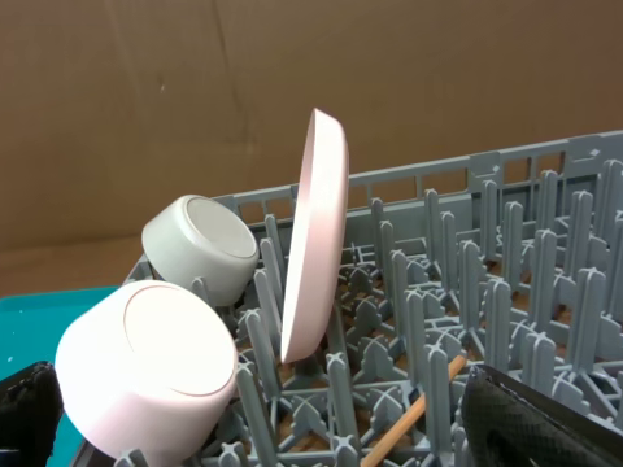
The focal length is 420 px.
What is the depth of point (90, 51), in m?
0.591
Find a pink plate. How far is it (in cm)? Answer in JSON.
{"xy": [316, 234], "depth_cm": 23.2}
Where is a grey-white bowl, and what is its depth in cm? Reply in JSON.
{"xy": [200, 247], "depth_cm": 36.7}
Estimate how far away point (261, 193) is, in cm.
47.5
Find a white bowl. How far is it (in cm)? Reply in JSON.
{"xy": [149, 370], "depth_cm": 23.3}
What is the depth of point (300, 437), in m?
0.286
